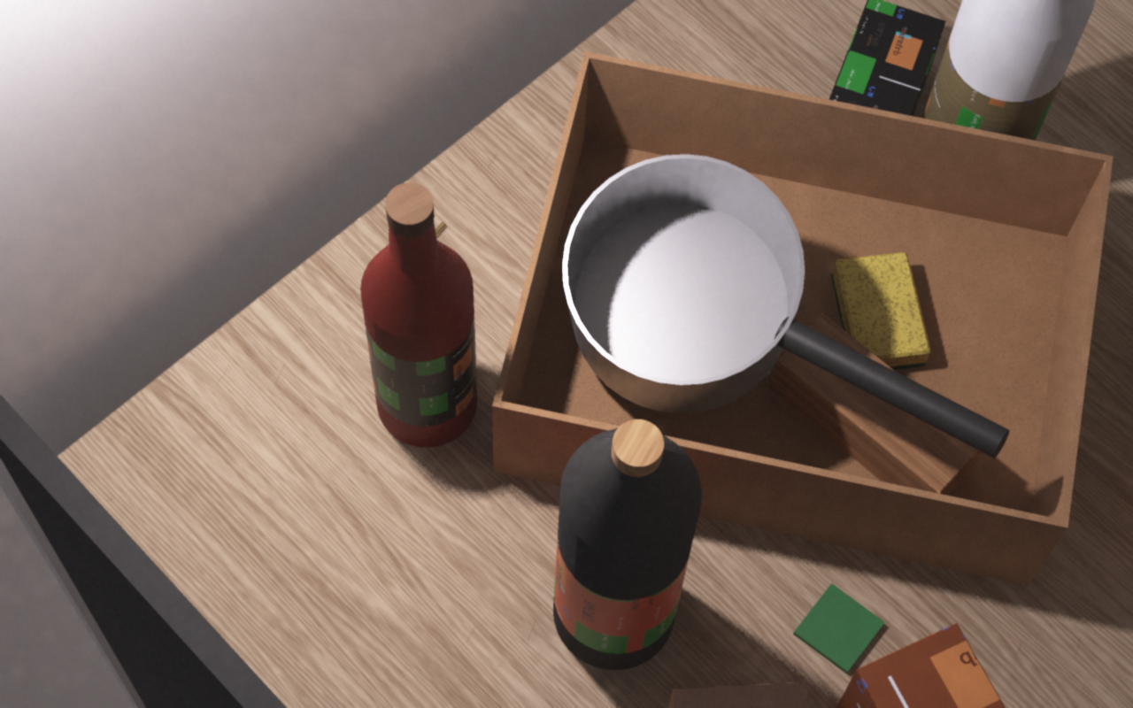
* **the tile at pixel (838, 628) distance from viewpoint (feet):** 4.8
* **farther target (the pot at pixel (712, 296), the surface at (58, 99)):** pot at pixel (712, 296)
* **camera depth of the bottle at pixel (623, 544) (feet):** 4.1
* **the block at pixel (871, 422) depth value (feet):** 4.9
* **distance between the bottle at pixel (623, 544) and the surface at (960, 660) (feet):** 0.7
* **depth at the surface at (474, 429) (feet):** 5.1
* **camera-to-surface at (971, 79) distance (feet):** 4.9
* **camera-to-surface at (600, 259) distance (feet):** 5.1
